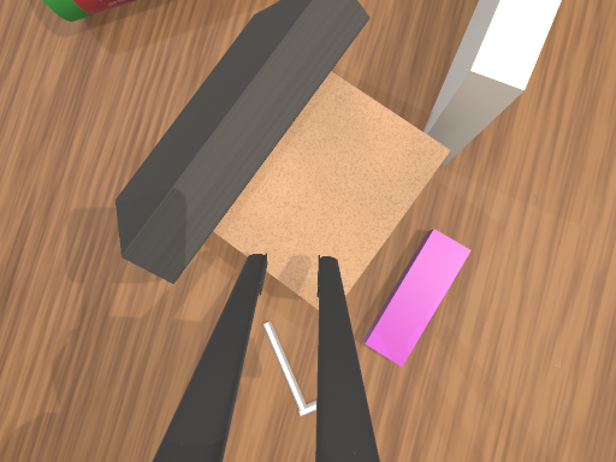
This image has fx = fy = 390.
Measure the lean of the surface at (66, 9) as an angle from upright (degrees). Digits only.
5

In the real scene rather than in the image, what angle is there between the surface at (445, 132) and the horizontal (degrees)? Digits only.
90

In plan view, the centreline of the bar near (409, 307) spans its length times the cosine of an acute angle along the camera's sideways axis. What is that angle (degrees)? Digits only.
58

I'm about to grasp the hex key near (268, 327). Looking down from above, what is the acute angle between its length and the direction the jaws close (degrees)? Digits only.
64

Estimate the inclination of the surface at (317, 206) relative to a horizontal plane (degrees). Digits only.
0

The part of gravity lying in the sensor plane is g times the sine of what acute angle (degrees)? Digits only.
7

